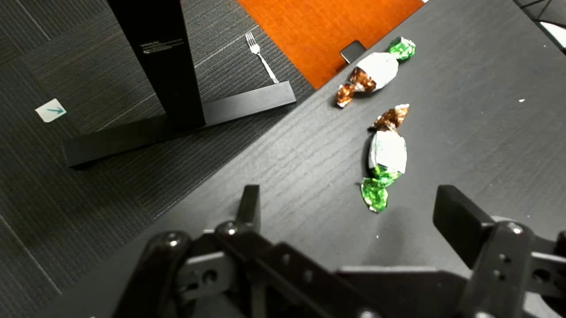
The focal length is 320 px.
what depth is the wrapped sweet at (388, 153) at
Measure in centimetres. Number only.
18.2

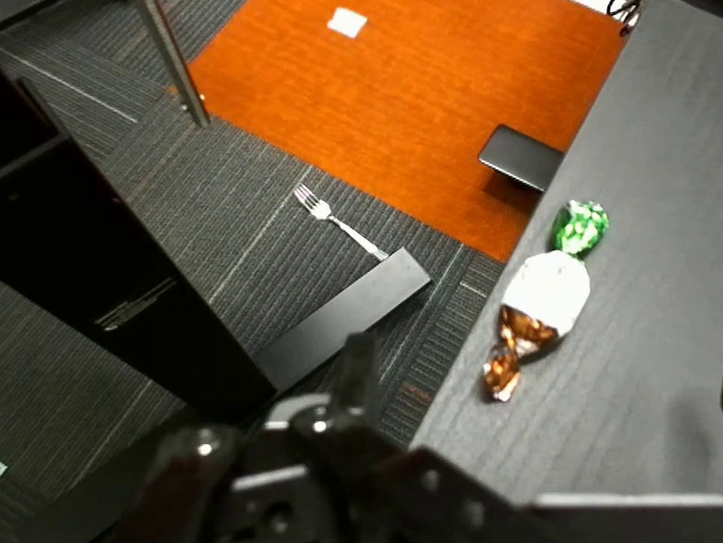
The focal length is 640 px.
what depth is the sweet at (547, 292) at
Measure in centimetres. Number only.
17.4

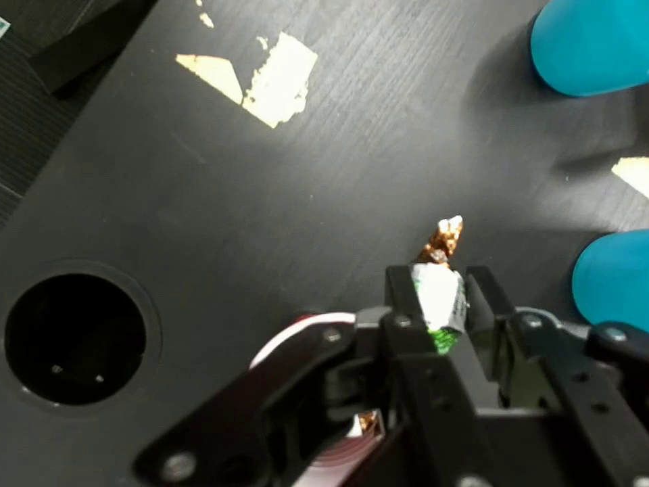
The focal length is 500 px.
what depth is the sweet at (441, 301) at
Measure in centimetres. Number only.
16.3

